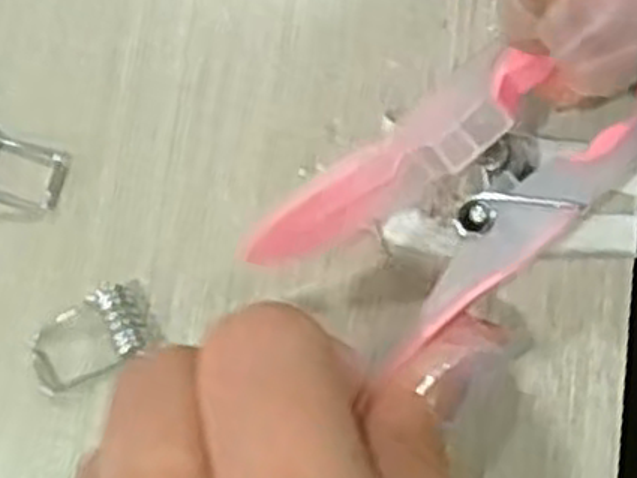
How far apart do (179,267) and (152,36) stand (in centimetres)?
4.9

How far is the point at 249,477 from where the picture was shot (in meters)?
0.137

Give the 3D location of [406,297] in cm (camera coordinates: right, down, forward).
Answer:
(1.7, 1.1, 20.6)

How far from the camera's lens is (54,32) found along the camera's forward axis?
22.3cm

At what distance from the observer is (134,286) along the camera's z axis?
211 millimetres

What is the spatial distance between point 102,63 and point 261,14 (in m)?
0.034

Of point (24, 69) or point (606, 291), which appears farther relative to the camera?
point (24, 69)

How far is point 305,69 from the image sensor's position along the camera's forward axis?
216 millimetres

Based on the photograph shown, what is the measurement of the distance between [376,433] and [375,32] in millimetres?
85

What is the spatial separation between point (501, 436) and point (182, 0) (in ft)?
0.359

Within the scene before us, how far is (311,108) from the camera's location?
0.214 m

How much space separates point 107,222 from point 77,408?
37mm

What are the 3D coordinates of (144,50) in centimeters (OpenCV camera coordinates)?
(-3.6, -3.9, 22.0)

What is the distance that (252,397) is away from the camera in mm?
143

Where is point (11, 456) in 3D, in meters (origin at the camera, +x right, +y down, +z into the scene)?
(-0.059, 0.041, 0.211)

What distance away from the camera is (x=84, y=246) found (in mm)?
215

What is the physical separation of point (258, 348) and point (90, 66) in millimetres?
97

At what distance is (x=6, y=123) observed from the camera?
0.221 m

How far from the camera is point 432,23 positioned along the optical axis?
21.4 centimetres
